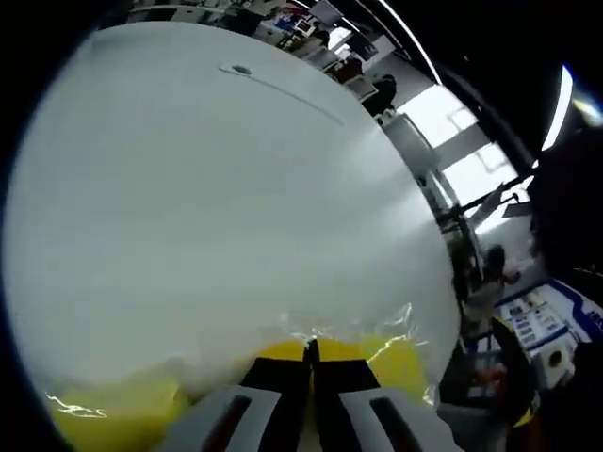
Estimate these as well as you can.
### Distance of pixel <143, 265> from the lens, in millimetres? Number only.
80

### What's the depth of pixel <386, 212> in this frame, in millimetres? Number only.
310

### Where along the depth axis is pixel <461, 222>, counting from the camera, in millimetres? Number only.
623

